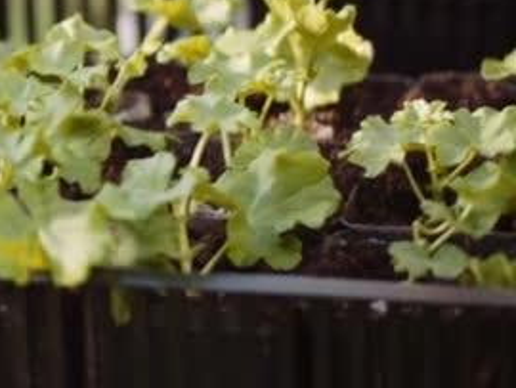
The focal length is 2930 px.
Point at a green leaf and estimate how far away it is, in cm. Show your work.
Position in the image: (276, 195)
Edge pixels: (249, 264), (297, 130)
Apparent size = √((297 - 249)² + (264 - 130)²) = 142 px
Actual size ≈ 6.2 cm
Depth = focal length · actual size / apparent size = 2930 · 6.2 / 142 = 127.9 cm
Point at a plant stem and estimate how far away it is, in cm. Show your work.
Position in the image: (129, 60)
Edge pixels: (100, 107), (165, 20)
Apparent size = √((165 - 100)² + (107 - 20)²) = 109 px
Actual size ≈ 5.6 cm
Depth = focal length · actual size / apparent size = 2930 · 5.6 / 109 = 150.5 cm
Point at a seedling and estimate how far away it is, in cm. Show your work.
Position in the image: (291, 41)
Edge pixels: (192, 71), (354, 21)
Apparent size = √((354 - 192)² + (71 - 21)²) = 170 px
Actual size ≈ 8.3 cm
Depth = focal length · actual size / apparent size = 2930 · 8.3 / 170 = 143.1 cm
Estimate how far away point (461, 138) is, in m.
1.323
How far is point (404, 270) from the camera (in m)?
1.294
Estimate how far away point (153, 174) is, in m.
1.276
